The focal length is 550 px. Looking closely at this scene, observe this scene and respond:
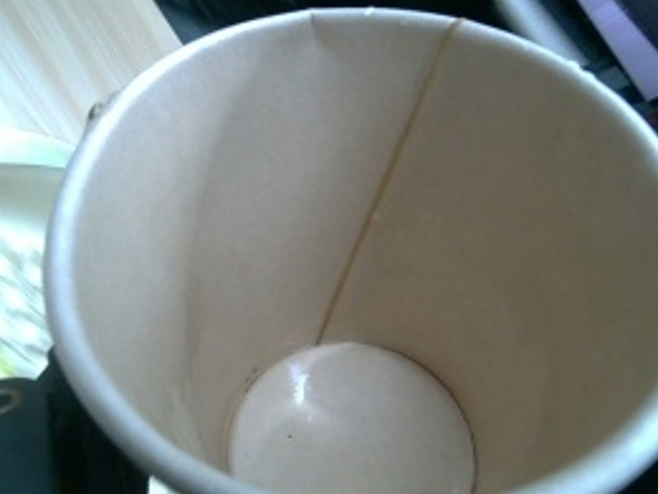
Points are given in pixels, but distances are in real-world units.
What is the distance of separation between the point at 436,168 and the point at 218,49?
60 mm

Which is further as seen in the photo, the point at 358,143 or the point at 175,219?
the point at 358,143

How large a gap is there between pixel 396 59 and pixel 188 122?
0.152ft

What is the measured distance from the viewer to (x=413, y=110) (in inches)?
4.86

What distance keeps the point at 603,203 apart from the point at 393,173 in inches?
2.29

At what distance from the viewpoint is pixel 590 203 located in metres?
0.091

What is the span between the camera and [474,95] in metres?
0.111

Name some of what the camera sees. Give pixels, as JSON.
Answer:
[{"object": "paper cup", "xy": [368, 234]}]

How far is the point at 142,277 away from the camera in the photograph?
0.298ft

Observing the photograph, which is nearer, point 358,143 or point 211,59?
point 211,59

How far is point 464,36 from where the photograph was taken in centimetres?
10.4

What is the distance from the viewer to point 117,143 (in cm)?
8.1

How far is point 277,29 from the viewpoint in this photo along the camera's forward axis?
0.101 metres

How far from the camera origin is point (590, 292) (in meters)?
0.091

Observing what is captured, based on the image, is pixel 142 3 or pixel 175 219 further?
pixel 142 3

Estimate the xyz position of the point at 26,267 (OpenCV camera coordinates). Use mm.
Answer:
(-159, 11, 278)

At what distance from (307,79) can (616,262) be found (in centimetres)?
6.7

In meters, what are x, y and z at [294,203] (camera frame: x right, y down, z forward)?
(-0.009, -0.011, 0.139)
